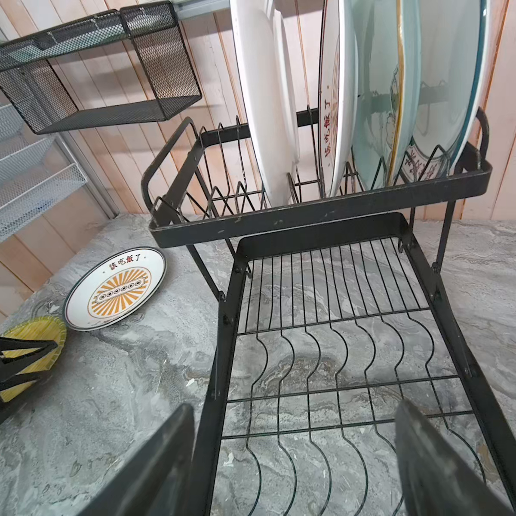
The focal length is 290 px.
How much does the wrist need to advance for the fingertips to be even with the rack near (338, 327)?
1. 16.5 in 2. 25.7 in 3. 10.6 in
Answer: 3.
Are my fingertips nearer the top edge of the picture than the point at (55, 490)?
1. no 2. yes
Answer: 2.
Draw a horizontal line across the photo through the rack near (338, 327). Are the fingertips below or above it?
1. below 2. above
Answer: 1.
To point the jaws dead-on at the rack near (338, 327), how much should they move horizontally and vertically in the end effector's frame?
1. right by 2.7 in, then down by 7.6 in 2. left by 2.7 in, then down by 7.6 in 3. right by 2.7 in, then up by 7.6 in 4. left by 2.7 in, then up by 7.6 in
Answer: 1.
